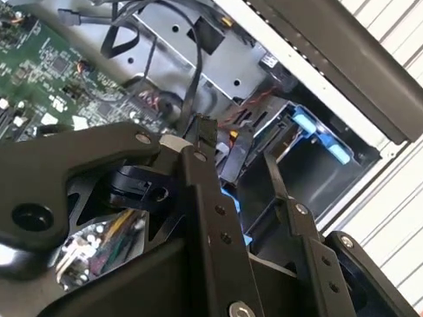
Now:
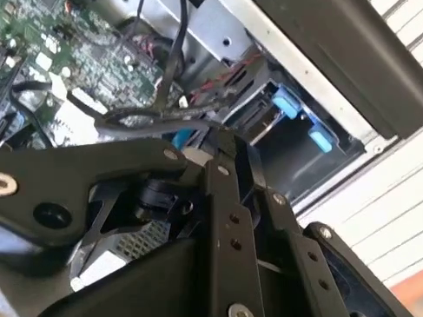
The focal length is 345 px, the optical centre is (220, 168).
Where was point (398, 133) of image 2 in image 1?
[407, 137]
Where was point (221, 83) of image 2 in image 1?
[231, 122]
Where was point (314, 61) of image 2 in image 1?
[330, 79]
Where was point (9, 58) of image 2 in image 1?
[16, 118]
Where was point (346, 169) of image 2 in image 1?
[366, 177]
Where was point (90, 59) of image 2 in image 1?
[96, 116]
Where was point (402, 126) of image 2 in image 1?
[409, 130]
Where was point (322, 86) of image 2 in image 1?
[338, 100]
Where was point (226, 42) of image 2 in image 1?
[236, 83]
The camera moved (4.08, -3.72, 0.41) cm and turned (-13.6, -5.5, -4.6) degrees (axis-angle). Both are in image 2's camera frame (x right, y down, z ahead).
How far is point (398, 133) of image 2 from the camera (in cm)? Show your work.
In image 1: (407, 137)
Lens distortion: small
Corrected for the turn = (407, 137) rotated by (13.6, 5.5, 4.6) degrees = (469, 65)
Parallax in x = 469 - 398 = 71 px
Pixels from centre = 469 - 220 = 249 px
Depth = (focal length · move right - pixels from centre · move ahead) / parallax = (345 · 4.08 - 249 · 0.41) / 71 = (1407.6 - 102.09) / 71 = 1305.51 / 71 = 18.4 cm
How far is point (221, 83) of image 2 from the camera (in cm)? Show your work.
In image 1: (231, 122)
Lens distortion: small
Corrected for the turn = (231, 122) rotated by (13.6, 5.5, 4.6) degrees = (274, 36)
Parallax in x = 274 - 221 = 53 px
Pixels from centre = 274 - 220 = 54 px
Depth = (focal length · move right - pixels from centre · move ahead) / parallax = (345 · 4.08 - 54 · 0.41) / 53 = (1407.6 - 22.14) / 53 = 1385.46 / 53 = 26.1 cm
